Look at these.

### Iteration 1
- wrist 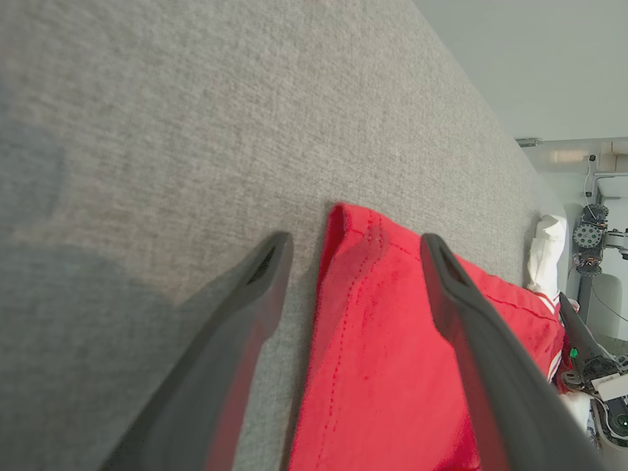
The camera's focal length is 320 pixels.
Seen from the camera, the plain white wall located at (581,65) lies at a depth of 17.1 inches.
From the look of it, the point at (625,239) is 73.0 inches from the camera.

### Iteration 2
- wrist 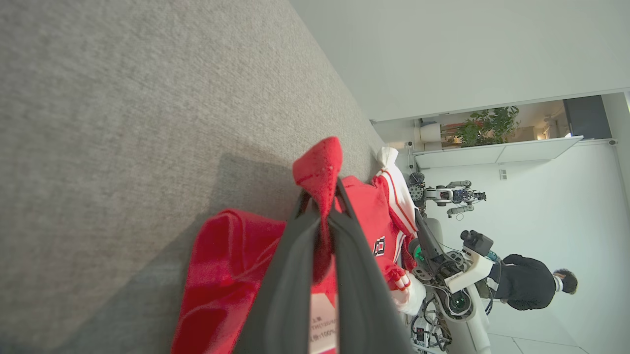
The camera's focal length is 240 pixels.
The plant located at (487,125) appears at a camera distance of 125.7 inches.

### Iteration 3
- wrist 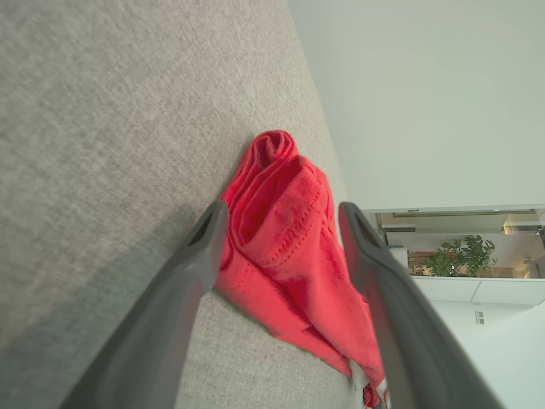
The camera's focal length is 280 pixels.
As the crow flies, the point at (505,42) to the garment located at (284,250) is 24.2 inches.
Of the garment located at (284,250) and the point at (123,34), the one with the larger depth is the garment located at (284,250).
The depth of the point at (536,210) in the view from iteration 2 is 92.2 inches.
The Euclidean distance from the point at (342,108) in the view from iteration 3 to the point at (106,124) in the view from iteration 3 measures 26.1 inches.

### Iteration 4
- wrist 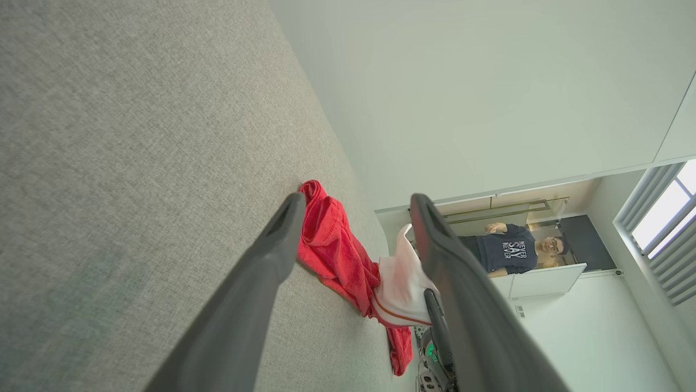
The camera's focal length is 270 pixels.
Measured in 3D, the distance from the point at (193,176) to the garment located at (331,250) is 6.1 inches.
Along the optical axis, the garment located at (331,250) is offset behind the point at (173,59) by 4.6 inches.
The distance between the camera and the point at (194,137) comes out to 6.5 inches.
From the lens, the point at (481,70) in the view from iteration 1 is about 20.6 inches away.

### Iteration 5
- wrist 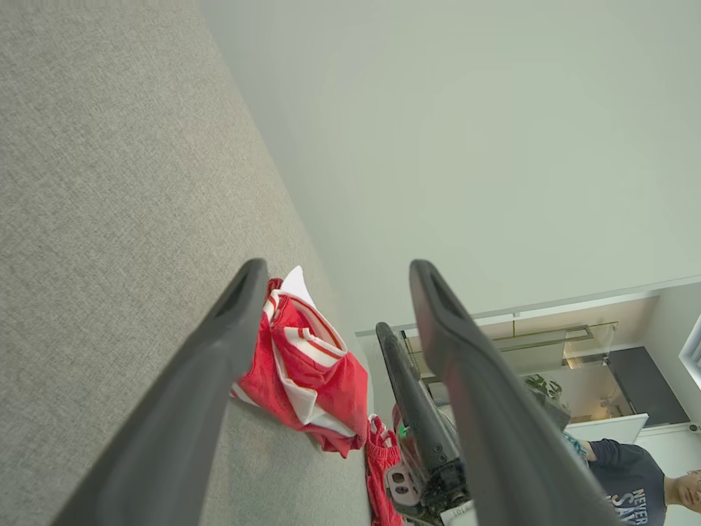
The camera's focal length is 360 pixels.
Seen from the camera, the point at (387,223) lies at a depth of 32.2 inches.
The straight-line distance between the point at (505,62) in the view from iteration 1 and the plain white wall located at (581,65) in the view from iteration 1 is 4.3 inches.
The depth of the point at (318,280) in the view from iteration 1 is 4.3 inches.
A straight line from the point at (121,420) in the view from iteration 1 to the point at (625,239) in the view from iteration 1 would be 107.7 inches long.
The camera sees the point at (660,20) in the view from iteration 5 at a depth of 20.9 inches.
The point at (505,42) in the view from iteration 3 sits 18.2 inches from the camera.
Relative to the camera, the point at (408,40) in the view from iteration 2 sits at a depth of 20.6 inches.
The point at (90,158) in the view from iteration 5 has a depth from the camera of 6.6 inches.
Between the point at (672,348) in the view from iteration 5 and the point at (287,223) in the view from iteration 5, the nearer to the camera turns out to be the point at (287,223) in the view from iteration 5.
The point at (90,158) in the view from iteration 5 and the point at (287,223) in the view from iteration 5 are 10.4 inches apart.
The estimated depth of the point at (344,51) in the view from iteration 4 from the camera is 25.0 inches.
